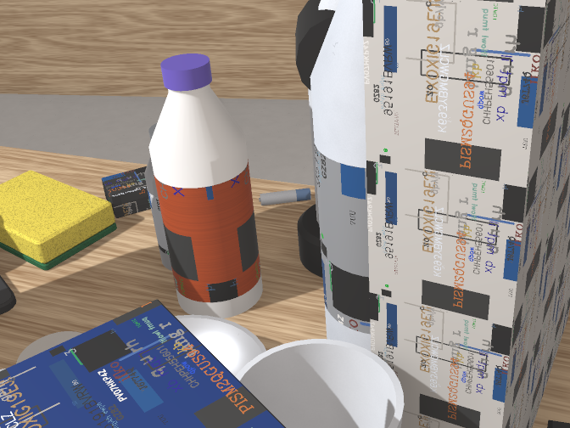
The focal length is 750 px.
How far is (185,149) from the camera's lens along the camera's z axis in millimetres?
461

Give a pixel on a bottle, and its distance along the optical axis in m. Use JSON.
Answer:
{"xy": [204, 194], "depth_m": 0.473}

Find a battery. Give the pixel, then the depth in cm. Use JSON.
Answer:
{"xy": [285, 196], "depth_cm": 64.9}

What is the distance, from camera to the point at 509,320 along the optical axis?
0.276 m

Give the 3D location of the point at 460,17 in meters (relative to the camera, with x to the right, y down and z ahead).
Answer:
(0.054, -0.060, 0.228)

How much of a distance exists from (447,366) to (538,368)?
0.108m

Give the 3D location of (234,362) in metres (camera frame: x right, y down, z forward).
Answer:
(-0.032, 0.093, 0.470)

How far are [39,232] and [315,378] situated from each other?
1.105 feet

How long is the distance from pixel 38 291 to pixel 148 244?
3.67 inches

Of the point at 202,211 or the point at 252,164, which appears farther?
the point at 252,164

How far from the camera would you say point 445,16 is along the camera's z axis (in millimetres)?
231

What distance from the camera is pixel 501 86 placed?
233 mm

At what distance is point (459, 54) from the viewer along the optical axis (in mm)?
235

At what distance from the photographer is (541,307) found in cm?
34.9

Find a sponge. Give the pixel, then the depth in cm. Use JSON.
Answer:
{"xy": [38, 218], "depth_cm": 61.1}

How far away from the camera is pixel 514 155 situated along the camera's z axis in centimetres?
24.2

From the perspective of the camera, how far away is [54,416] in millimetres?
221

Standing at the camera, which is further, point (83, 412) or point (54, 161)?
point (54, 161)

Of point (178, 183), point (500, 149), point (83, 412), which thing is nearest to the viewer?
point (83, 412)

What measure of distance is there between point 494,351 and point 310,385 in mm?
87
